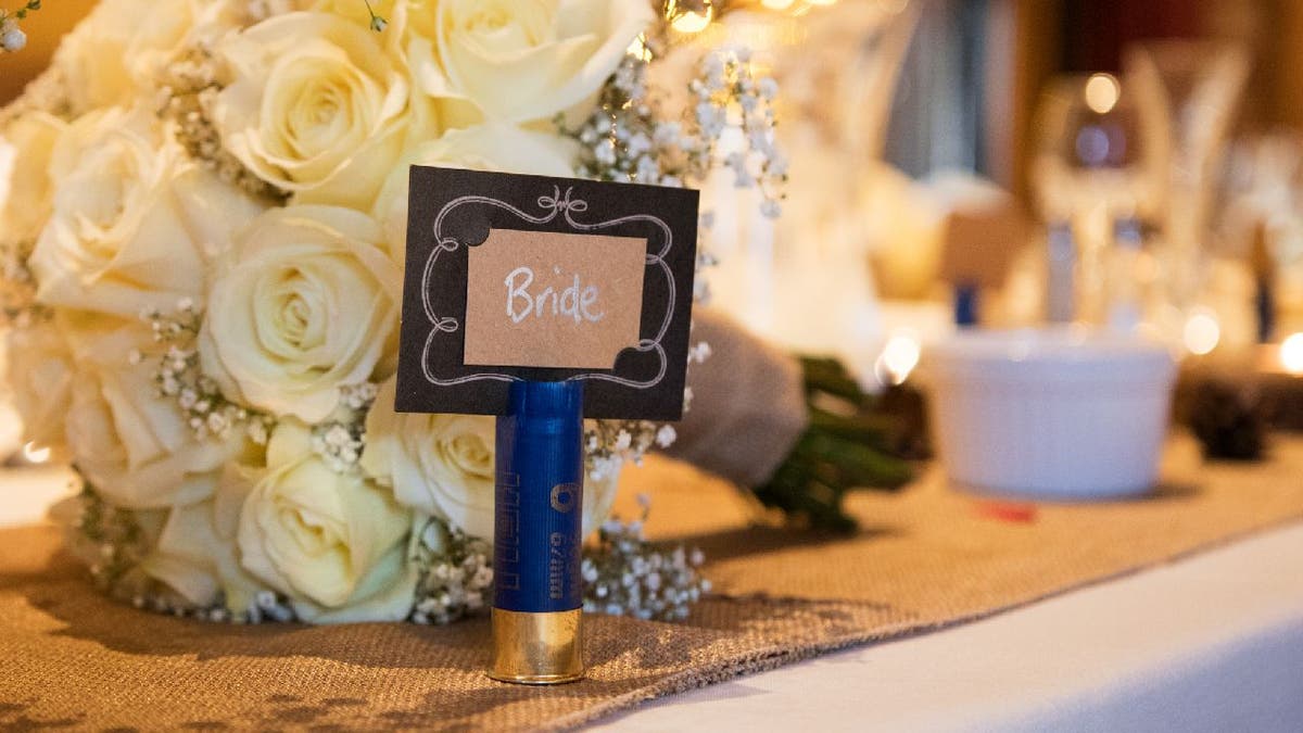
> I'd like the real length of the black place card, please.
The length of the black place card is about 0.067 m.
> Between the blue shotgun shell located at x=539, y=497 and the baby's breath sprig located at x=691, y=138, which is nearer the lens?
Measured from the camera, the closer of the baby's breath sprig located at x=691, y=138 and the blue shotgun shell located at x=539, y=497 is the blue shotgun shell.
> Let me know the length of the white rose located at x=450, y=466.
The object referred to as the white rose located at x=450, y=466 is roughly 0.063 m long.
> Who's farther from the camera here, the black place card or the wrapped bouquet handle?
In this photo, of the black place card and the wrapped bouquet handle, the more distant one is the wrapped bouquet handle.
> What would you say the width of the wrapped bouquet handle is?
A gripper closing on the wrapped bouquet handle needs an opening of about 0.051 m.
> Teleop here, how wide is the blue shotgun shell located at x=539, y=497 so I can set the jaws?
Width-wise, the blue shotgun shell located at x=539, y=497 comes in at 0.020 m.
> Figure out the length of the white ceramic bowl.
The estimate for the length of the white ceramic bowl is 0.088 m.
